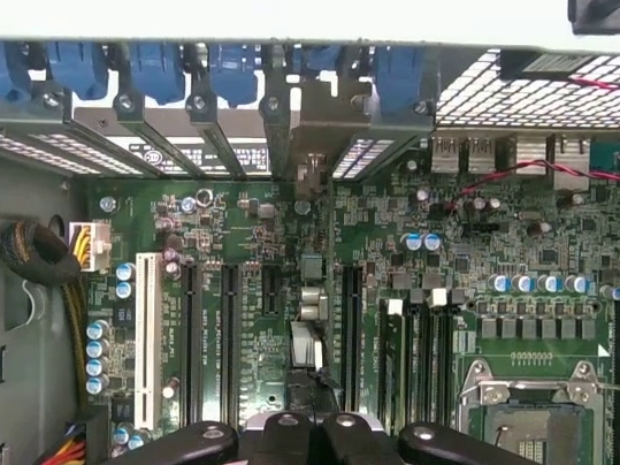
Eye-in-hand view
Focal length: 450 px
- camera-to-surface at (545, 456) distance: 9 inches
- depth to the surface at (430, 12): 3 inches
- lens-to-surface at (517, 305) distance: 9 inches
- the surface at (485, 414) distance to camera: 9 inches
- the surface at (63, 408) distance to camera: 8 inches
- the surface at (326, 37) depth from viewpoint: 3 inches
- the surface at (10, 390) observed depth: 7 inches
